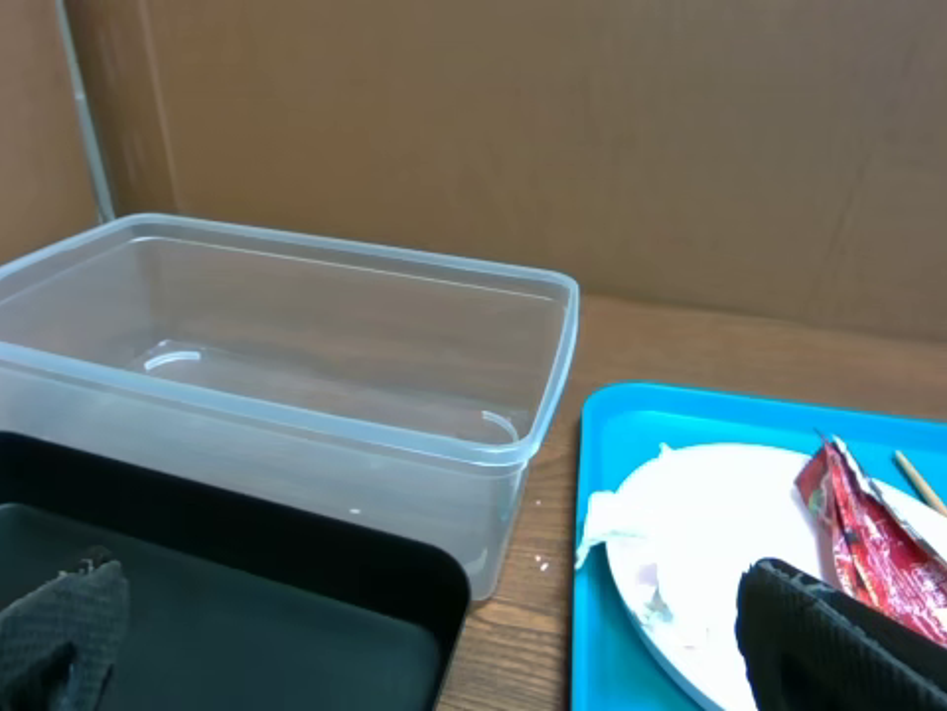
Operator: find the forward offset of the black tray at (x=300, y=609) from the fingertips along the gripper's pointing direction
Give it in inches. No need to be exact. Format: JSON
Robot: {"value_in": 5}
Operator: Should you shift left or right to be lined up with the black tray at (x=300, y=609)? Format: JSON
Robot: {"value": "left"}
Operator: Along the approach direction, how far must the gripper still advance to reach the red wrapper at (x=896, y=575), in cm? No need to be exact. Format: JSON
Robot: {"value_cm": 14}
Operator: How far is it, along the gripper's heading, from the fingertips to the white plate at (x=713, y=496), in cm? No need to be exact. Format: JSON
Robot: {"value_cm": 21}
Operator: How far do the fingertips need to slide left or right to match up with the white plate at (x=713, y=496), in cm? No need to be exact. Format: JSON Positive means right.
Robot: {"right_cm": 15}
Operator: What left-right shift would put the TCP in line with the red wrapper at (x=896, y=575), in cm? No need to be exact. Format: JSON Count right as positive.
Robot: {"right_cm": 21}
